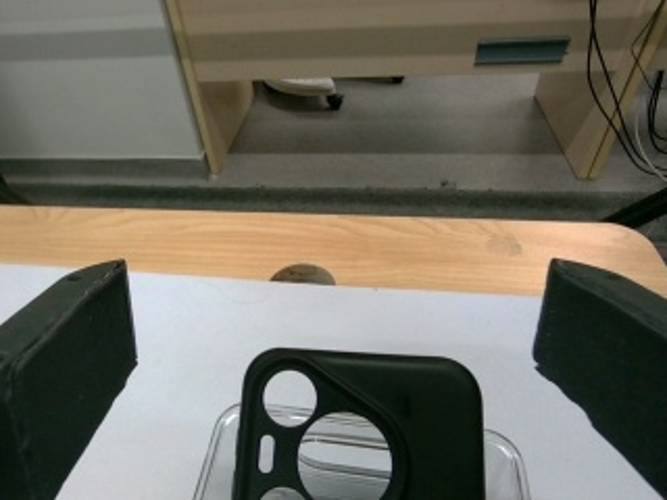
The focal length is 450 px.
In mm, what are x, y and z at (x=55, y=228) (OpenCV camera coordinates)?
(-250, -20, 384)

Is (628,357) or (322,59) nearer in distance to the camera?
(628,357)

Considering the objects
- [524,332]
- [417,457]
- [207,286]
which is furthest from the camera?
[207,286]

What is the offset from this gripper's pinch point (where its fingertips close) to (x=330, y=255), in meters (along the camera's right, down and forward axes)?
(-0.002, -0.004, 0.232)

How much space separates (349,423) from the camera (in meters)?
0.15

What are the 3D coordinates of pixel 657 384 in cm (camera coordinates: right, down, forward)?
(4.5, 1.9, 6.7)

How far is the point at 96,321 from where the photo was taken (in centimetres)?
7.3

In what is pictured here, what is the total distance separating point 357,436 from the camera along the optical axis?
5.77 inches

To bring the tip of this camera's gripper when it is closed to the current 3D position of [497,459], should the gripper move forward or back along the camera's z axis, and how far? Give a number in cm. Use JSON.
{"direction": "forward", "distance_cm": 10.3}

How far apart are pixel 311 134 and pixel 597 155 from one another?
917 mm

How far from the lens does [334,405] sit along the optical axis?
0.14 meters

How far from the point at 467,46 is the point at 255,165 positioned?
2.474 ft

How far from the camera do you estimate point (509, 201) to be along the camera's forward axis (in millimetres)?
1368

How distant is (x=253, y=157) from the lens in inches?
62.83

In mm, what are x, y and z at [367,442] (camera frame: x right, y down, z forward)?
(11, 62, 146)

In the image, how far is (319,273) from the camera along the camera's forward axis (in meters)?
0.33

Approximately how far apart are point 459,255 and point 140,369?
0.23 meters

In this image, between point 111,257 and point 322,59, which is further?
point 322,59

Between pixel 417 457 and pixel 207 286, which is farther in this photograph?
pixel 207 286

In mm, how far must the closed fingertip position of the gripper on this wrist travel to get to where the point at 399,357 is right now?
51

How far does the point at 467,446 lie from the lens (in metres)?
0.14

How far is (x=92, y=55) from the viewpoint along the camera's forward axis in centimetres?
123.9

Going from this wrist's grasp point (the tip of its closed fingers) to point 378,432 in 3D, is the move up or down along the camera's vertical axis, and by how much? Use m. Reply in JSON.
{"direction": "down", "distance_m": 0.050}

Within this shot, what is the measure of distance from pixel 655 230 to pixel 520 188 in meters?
0.36

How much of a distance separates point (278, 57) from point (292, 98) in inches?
26.60

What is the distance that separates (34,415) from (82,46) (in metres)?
1.48

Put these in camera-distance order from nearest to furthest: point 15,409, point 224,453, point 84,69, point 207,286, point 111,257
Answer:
point 15,409
point 224,453
point 207,286
point 111,257
point 84,69
